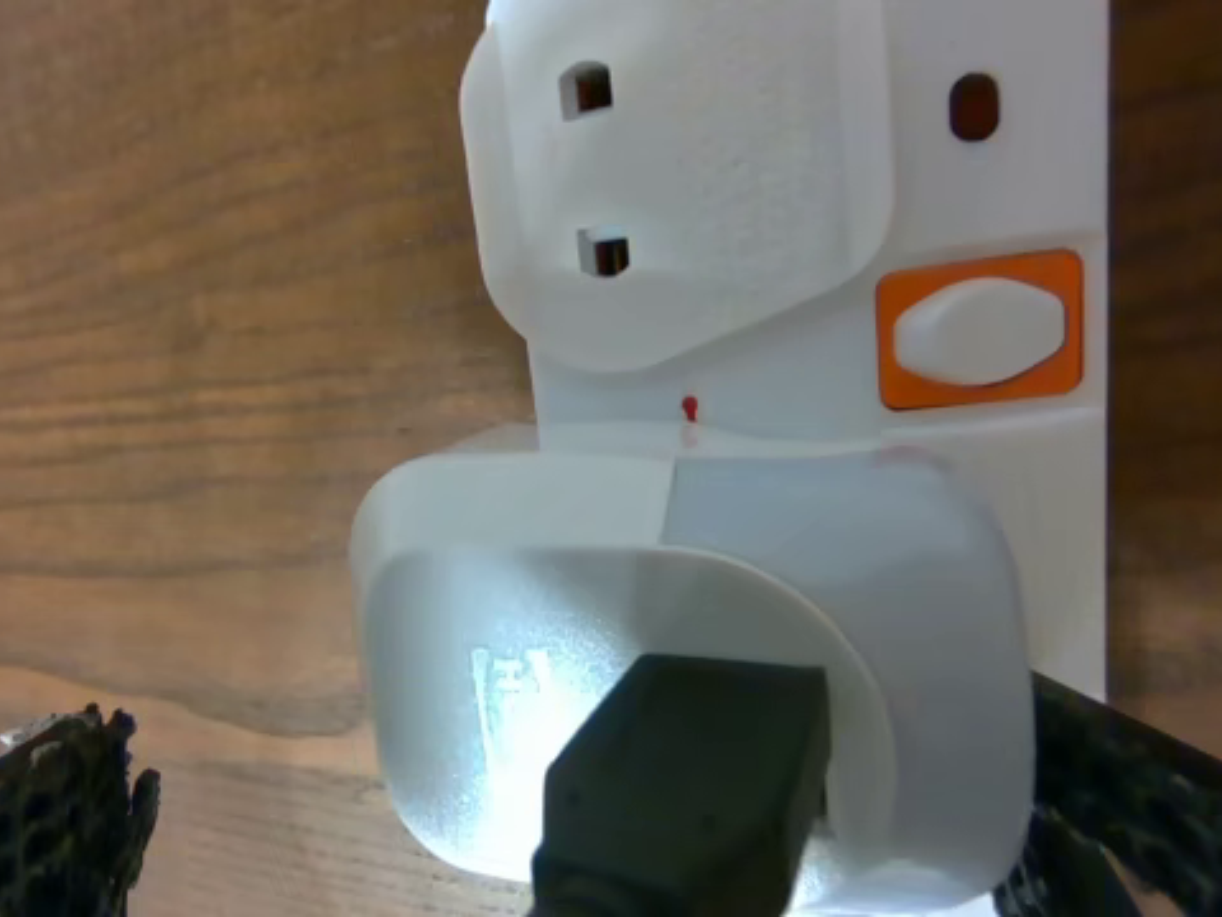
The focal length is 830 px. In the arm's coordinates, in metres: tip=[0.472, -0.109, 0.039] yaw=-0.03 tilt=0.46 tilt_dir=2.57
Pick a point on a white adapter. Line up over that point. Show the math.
White adapter: at (787, 179)
Where the gripper would land: (504, 757)
Error right in the image ≈ 0.025 m
Error up in the image ≈ 0.065 m
Image right, in the arm's axes = (cos(yaw), sin(yaw)) = (cos(-0.03), sin(-0.03)) = (1.000, -0.030)
Image up, in the arm's axes = (-sin(yaw), cos(yaw)) = (0.030, 1.000)
Move = error right * image right + error up * image up = 0.025 * (1.000, -0.030) + 0.065 * (0.030, 1.000) = (0.027, 0.064) m
Goal = tip + move = (0.472, -0.109) + (0.027, 0.064) = (0.499, -0.045) m
Length of the move = sqrt(0.027^2 + 0.064^2) = 0.069 m
Lined up already (within 0.02 m)? 0.069 >= 0.02, so no
